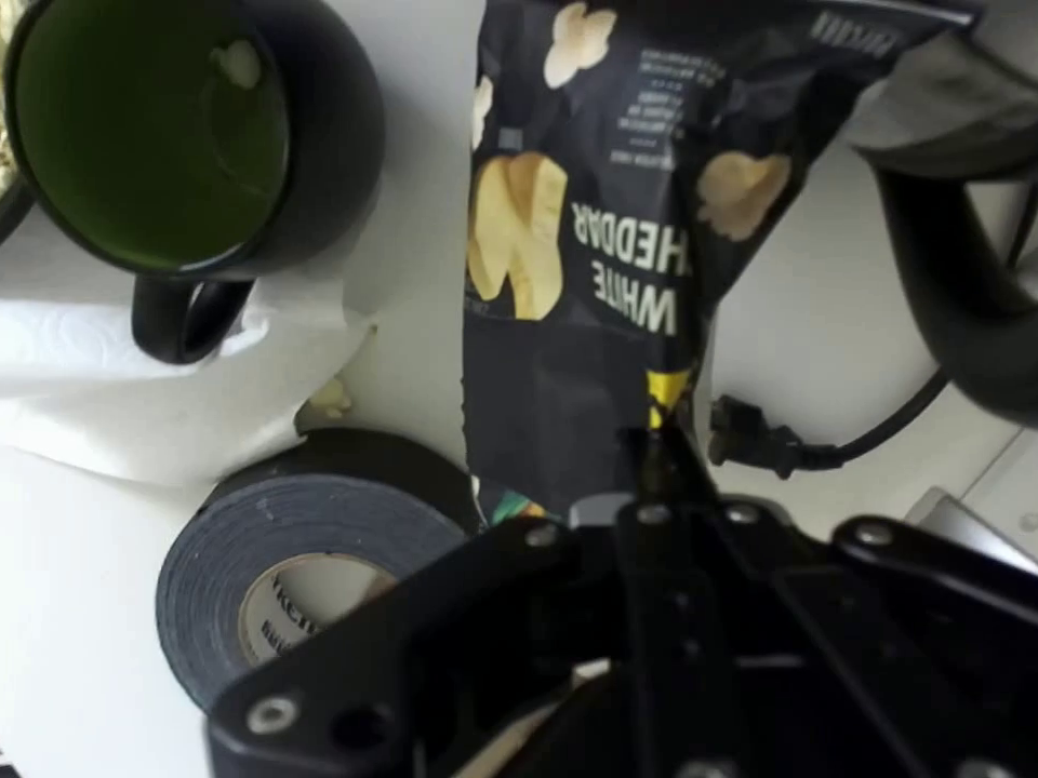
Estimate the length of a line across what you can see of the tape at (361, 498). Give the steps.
Physical size ≈ 14.0 cm
Opposite edges: (159, 631), (432, 453)
Size in pixels = √((432 − 159)² + (631 − 453)²) = 326 px
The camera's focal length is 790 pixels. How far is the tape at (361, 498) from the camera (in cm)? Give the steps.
Depth = focal length × physical size / size in pixels = 790 × 14.0 / 326 = 33.9 cm
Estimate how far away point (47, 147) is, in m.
0.229
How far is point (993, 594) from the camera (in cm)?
10.5
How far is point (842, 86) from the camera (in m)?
0.133
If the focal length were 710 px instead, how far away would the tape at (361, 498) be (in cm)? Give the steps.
Depth = focal length × physical size / size in pixels = 710 × 14.0 / 326 = 30.5 cm
